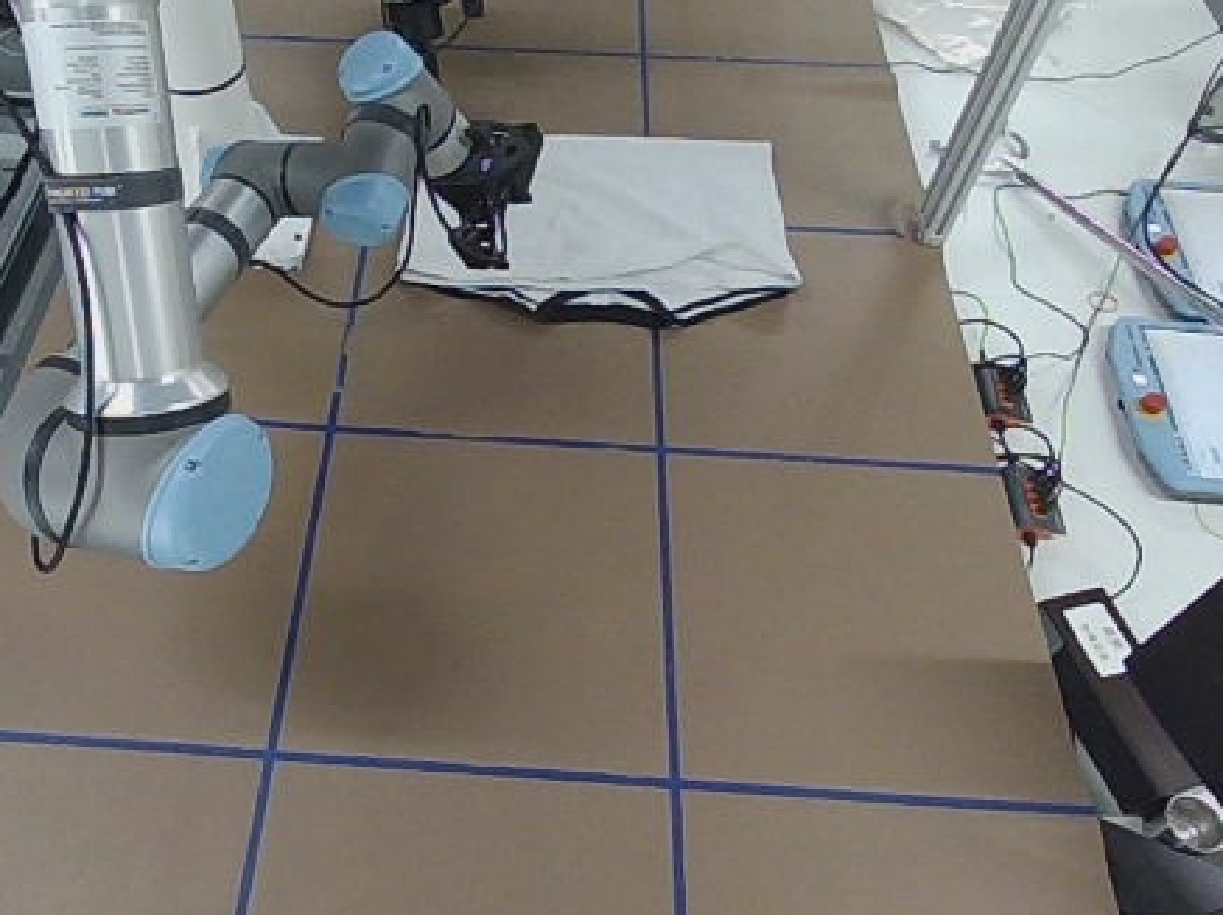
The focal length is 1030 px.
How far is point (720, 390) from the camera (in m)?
1.293
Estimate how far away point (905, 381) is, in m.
1.303
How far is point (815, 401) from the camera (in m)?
1.287
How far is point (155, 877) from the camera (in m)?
0.957
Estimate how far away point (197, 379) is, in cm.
72.5
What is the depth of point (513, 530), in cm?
117.2
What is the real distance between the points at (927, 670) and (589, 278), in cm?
64.4
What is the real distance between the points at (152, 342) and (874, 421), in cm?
90.9
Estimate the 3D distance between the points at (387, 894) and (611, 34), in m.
1.402
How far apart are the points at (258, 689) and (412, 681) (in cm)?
15.8
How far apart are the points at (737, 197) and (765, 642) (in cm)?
68.6
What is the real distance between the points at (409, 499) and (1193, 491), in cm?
99.2
